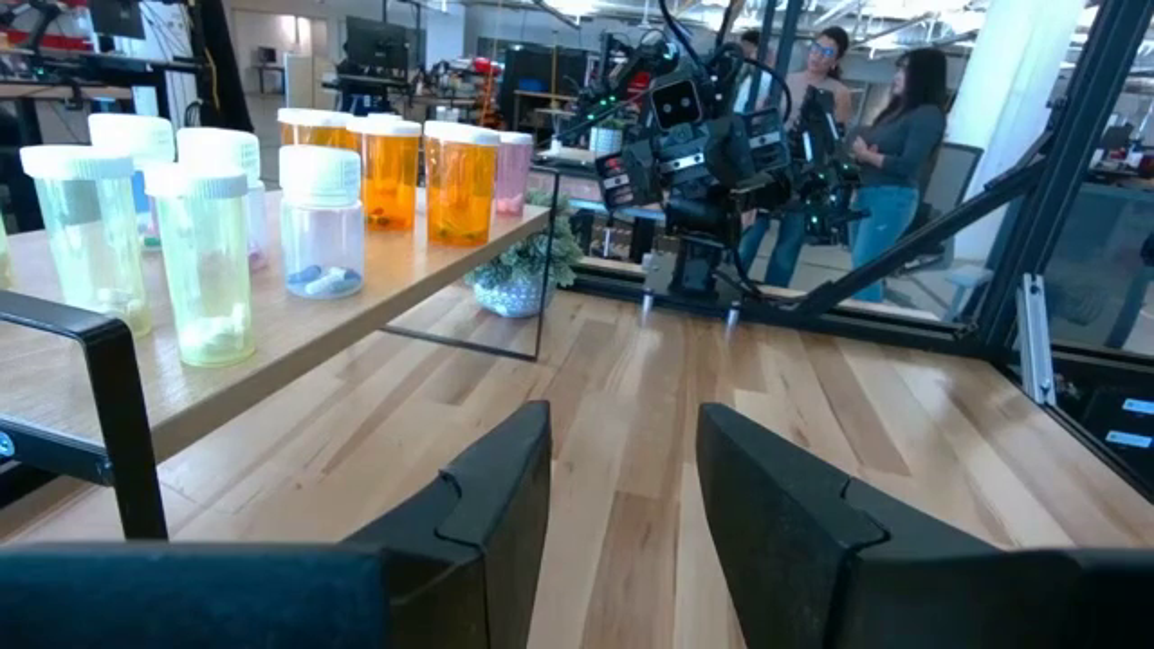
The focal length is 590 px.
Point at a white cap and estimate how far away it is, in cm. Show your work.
Location: (318, 168)
Edge pixels: (320, 146), (320, 206)
Span in pixels = 206 - 146 = 60 px
Actual span: about 2.5 cm
Distance from the camera = focal length * actual span / span in pixels = 590 * 2.5 / 60 = 24.6 cm
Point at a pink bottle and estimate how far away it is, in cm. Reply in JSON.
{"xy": [514, 154], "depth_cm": 46.5}
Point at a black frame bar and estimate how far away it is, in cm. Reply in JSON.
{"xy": [415, 334], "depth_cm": 58.8}
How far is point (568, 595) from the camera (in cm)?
30.5
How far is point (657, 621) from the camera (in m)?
0.297
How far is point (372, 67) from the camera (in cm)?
533.5
